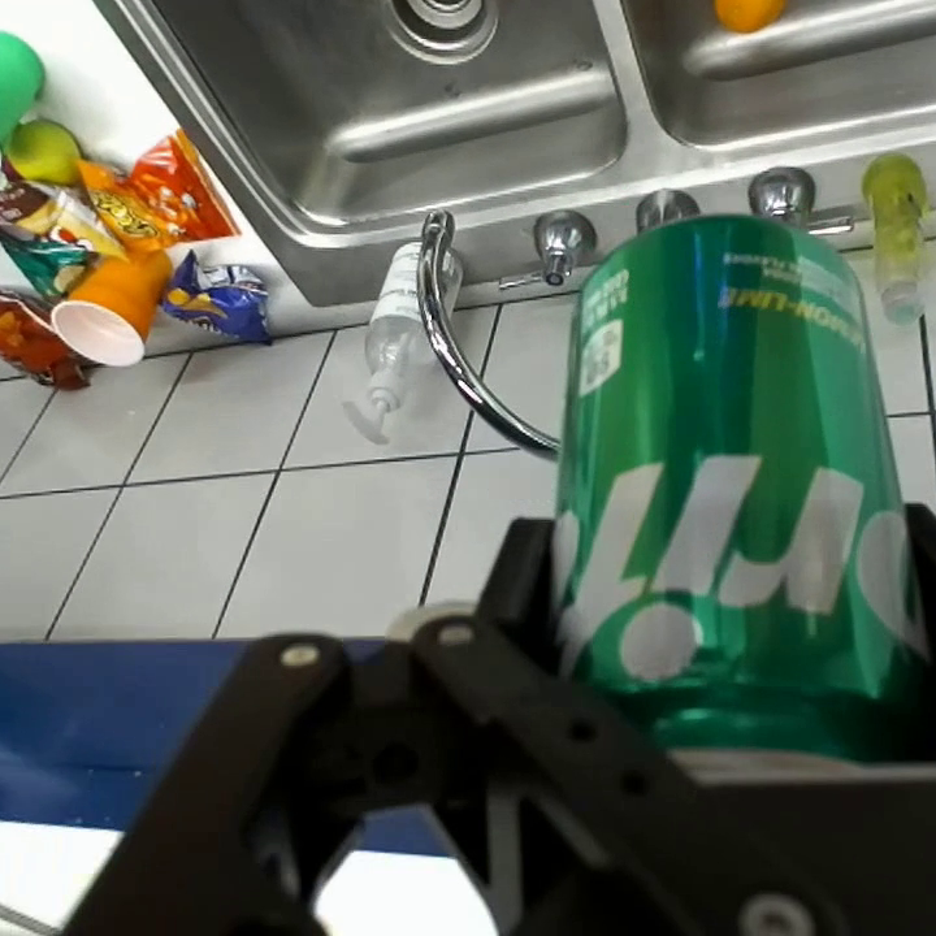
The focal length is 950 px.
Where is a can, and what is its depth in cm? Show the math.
Pixel: (726, 389)
Endpoints: (555, 536), (895, 473)
Span in the image = sqrt((895 - 555)**2 + (536 - 473)**2) = 346 px
Physical span ~ 5.2 cm
Depth = focal length * physical span / span in the image = 950 * 5.2 / 346 = 14.3 cm
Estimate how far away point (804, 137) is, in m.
0.800
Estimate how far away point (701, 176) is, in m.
0.838
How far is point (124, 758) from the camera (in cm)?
34.0
